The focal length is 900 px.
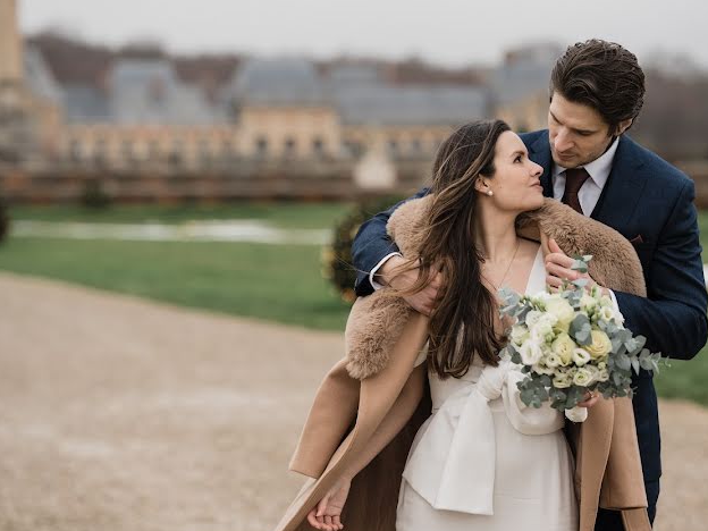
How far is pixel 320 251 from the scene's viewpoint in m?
19.2

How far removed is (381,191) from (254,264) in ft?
54.3

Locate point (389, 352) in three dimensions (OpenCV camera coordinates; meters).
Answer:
(0.11, 0.26, 2.75)

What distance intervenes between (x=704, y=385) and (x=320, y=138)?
50167 millimetres

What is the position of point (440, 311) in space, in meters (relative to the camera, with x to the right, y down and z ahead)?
(0.26, 0.14, 2.68)

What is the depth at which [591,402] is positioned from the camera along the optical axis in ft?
8.02

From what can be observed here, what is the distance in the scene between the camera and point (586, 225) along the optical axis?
263 centimetres

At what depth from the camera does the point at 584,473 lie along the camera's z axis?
2624 millimetres

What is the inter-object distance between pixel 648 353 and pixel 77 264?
16.4 metres

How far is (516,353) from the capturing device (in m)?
2.38

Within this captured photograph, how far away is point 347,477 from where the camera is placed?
2866mm

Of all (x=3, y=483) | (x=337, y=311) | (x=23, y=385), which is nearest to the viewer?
(x=3, y=483)

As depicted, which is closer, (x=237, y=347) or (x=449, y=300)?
(x=449, y=300)

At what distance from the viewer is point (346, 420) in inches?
115

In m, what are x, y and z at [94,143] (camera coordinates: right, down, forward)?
(-16.03, -7.57, 56.44)

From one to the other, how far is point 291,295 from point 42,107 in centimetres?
4144

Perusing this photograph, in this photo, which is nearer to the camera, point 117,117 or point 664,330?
point 664,330

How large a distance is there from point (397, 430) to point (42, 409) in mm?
5882

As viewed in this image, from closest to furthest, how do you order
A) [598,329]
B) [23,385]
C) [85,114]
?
[598,329] → [23,385] → [85,114]

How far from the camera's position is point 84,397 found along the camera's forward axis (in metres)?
8.38

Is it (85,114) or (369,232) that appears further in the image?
(85,114)

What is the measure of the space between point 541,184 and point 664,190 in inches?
15.8

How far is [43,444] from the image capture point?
6.93 m
